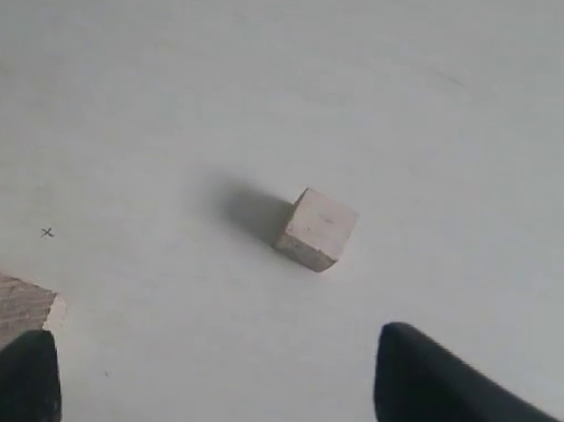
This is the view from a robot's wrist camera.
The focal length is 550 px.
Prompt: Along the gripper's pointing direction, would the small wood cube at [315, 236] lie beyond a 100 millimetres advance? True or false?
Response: True.

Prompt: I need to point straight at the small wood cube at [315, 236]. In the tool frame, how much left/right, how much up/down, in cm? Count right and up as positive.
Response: [7.1, -6.8]

